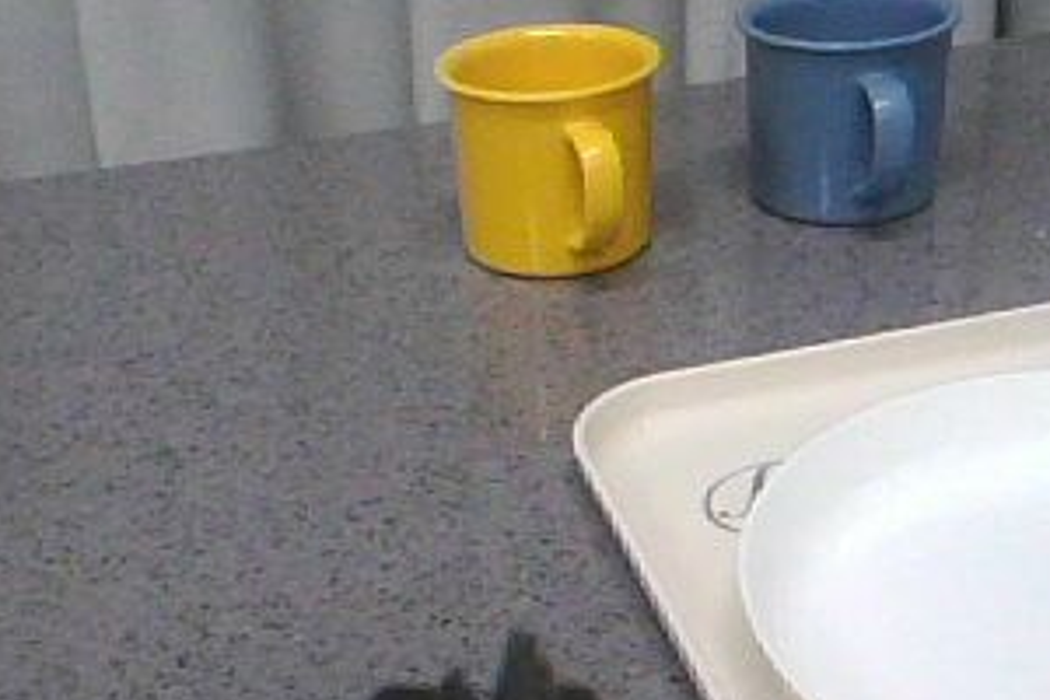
**gripper aperture needed for the yellow mug (centimetres)? Leave out the unit.**
6.6

**Could you estimate how far the yellow mug is from the camera (centimetres)? Leave out the unit.**
58.6

